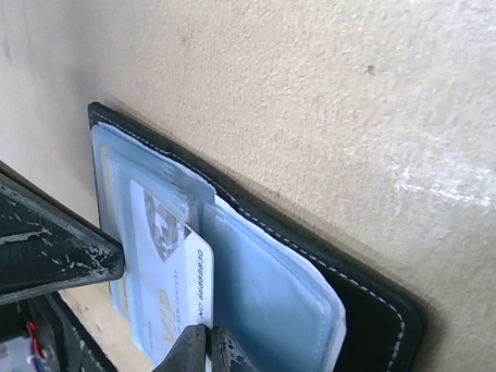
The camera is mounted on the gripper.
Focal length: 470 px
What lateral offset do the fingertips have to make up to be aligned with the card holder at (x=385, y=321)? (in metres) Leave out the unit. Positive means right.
+0.039
